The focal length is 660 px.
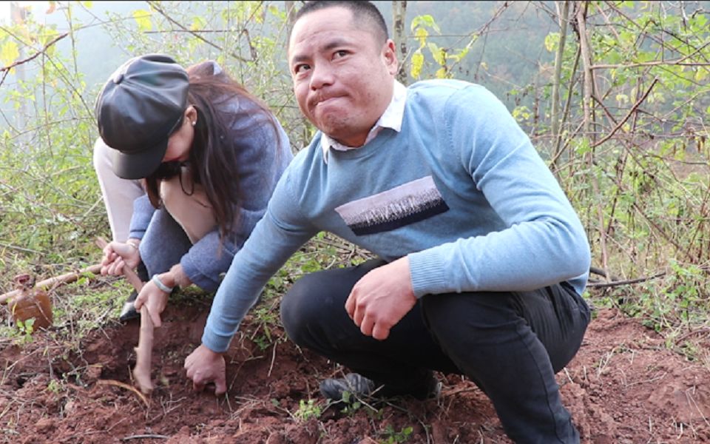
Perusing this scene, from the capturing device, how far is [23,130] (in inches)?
147

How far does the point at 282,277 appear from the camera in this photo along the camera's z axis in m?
2.67

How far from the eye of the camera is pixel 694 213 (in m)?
2.97

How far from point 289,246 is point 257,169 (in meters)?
0.48

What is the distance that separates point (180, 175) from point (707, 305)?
2044mm

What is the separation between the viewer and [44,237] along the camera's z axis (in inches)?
128

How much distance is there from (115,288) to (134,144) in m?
1.14

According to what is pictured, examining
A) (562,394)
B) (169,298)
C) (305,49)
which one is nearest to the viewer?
(305,49)

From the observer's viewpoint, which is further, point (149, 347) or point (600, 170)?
point (600, 170)

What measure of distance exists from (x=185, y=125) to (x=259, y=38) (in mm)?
1852

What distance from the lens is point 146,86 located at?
1.94 metres

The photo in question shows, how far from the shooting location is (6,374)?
228cm

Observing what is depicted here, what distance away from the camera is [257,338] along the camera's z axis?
2410 mm

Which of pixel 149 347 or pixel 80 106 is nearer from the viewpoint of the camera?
pixel 149 347

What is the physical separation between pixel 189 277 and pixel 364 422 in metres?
0.80

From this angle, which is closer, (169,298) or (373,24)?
(373,24)

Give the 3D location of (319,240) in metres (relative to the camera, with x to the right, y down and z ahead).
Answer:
(-0.15, 0.08, 2.80)

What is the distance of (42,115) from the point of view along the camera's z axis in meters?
3.78

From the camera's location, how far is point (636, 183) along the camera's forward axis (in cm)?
323

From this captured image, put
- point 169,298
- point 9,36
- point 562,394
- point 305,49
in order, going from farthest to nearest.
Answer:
point 9,36
point 169,298
point 562,394
point 305,49

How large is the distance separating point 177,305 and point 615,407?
1.64m

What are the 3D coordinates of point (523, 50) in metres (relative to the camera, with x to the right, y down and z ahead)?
(1.74, -1.76, 6.82)

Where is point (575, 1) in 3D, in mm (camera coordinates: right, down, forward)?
(1155, -1155, 3461)
